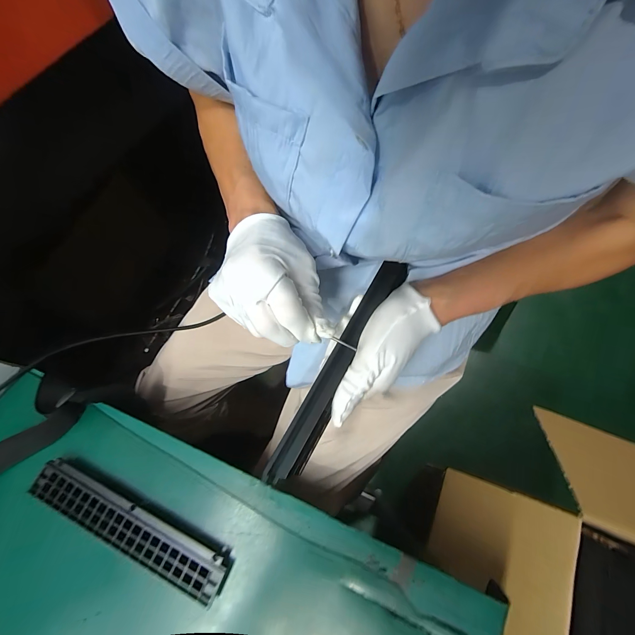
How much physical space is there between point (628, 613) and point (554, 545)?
0.070 m

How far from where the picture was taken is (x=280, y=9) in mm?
120

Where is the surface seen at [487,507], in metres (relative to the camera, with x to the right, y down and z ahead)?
(0.244, 0.273, 0.425)

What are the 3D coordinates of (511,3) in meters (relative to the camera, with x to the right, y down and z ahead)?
(0.062, -0.101, 0.095)

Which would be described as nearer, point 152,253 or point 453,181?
point 453,181

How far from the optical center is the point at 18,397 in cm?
37.8

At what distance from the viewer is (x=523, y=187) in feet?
0.412

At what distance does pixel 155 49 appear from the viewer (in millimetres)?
235

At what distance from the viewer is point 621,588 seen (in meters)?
0.315

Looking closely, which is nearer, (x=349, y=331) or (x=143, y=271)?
(x=349, y=331)

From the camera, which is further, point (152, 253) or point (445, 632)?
point (152, 253)

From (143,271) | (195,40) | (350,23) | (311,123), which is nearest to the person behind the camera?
(350,23)

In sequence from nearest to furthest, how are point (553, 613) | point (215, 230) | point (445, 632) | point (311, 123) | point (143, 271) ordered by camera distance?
point (311, 123) → point (445, 632) → point (553, 613) → point (143, 271) → point (215, 230)

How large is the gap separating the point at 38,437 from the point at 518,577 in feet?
1.928

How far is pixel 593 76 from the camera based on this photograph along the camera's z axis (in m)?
0.103

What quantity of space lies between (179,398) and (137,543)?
0.195 metres

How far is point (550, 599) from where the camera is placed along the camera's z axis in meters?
0.330

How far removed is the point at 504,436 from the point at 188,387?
951mm

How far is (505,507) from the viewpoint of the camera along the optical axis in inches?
16.04

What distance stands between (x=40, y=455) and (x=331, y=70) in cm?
46.4

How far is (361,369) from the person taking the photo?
22.9 cm

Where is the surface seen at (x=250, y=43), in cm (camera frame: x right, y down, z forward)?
(-3.8, -15.4, 16.6)

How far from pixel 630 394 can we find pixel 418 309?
1.494 m
